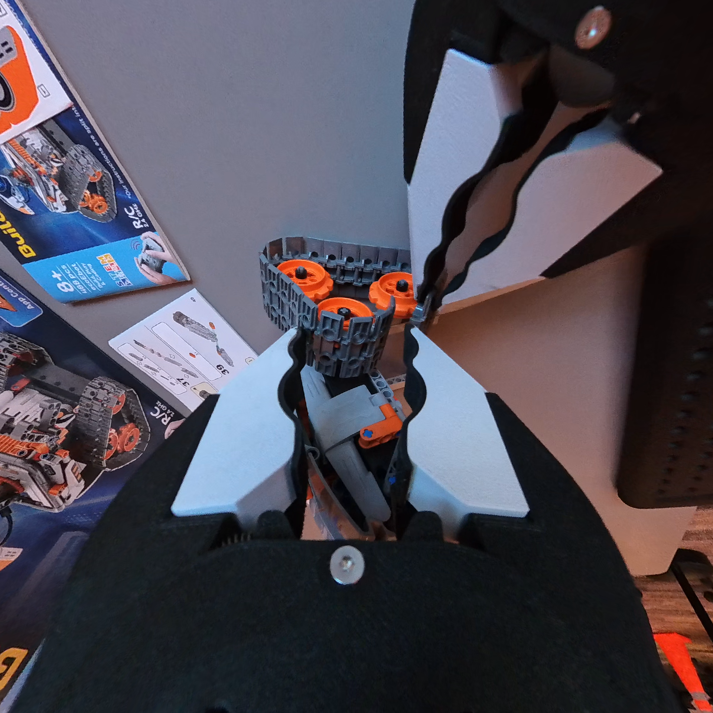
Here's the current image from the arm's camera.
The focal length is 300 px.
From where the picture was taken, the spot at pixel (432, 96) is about 9.2 cm away.
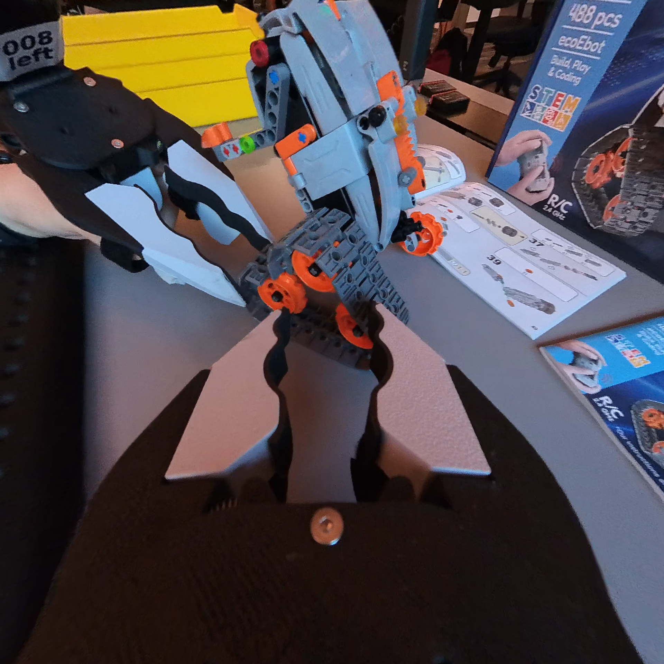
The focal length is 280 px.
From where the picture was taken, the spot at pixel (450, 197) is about 29.8 cm away.
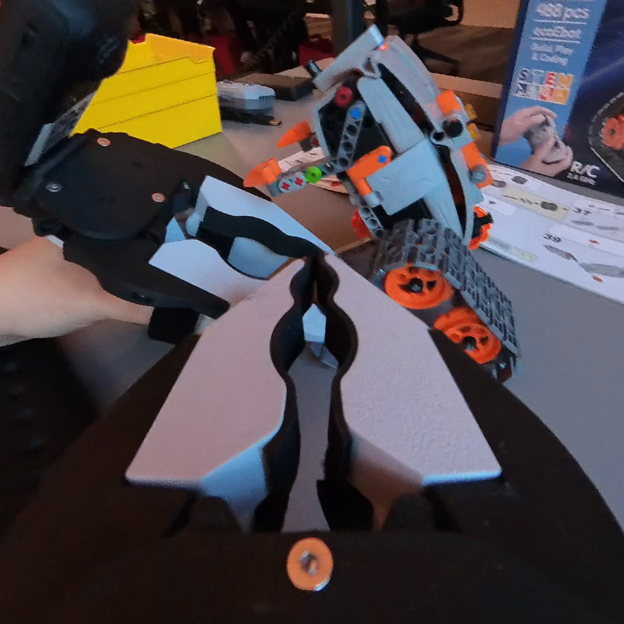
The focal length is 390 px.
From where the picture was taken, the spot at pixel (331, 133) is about 18.9 cm away.
